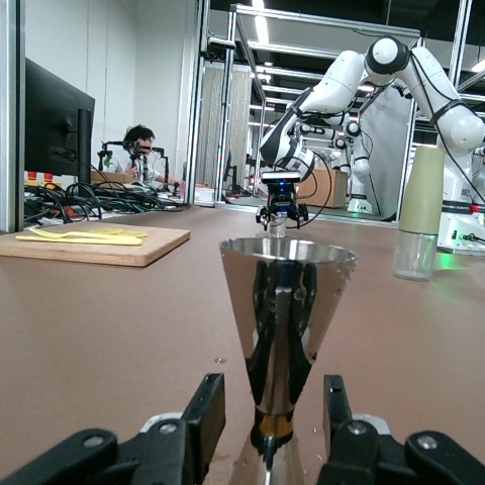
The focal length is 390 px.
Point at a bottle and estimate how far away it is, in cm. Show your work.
Position in the image: (417, 236)
Endpoints: (402, 210), (439, 215)
Span in pixels = sqrt((439 - 402)^2 + (215 - 210)^2) = 37 px
Actual span: about 6.4 cm
Depth = focal length * actual span / span in pixels = 390 * 6.4 / 37 = 67.5 cm
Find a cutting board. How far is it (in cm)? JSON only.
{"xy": [105, 255], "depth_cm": 56.3}
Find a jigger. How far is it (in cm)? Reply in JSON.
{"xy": [287, 283], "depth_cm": 11.4}
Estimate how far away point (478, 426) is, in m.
0.245
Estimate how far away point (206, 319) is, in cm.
38.3
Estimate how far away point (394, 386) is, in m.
0.287
